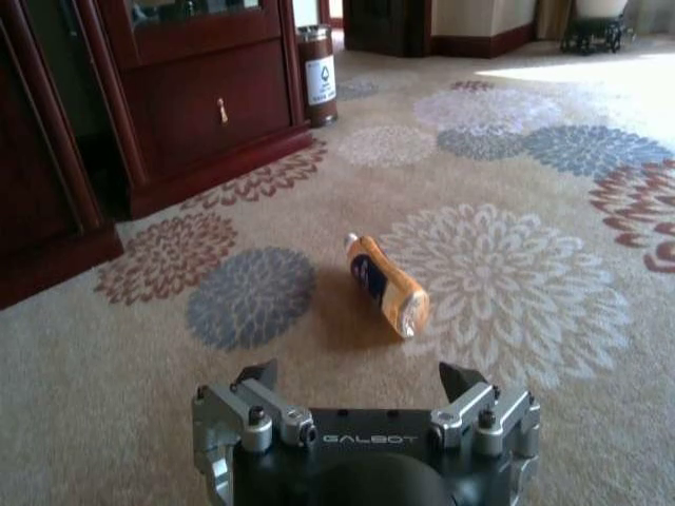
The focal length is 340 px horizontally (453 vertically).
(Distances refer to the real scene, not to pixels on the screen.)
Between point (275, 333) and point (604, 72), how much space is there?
70.88 inches

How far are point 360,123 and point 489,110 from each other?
50.3 centimetres

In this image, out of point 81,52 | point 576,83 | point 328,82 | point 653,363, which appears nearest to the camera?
point 653,363

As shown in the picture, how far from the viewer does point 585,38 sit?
1907 millimetres

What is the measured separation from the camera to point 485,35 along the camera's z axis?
203.3cm

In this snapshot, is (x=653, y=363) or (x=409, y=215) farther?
(x=409, y=215)

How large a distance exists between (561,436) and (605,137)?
0.92 m

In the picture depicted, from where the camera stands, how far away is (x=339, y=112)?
146.3 cm

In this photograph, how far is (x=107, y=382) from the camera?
20.45 inches

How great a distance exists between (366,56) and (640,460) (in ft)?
7.95

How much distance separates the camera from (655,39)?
2000 mm

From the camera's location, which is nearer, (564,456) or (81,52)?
(564,456)

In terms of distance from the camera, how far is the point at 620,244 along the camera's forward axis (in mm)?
653

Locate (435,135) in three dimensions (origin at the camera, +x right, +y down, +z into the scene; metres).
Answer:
(0.316, -0.304, 1.163)

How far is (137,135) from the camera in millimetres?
874

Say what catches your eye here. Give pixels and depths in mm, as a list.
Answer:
- bottle (385, 285): 534 mm

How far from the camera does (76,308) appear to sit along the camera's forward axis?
656mm

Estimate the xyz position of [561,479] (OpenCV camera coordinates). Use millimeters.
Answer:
(240, 184, 371)
